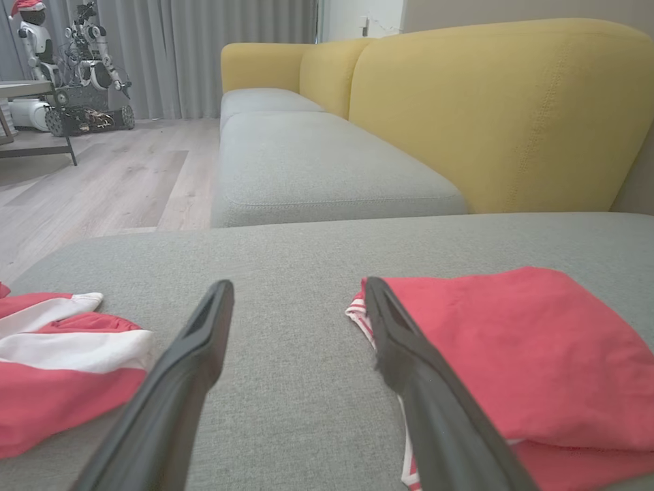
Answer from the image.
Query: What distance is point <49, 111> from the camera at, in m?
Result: Close to 2.48 m.
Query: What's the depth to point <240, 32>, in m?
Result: Close to 3.23 m.
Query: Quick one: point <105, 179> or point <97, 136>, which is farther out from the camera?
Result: My answer is point <97, 136>.
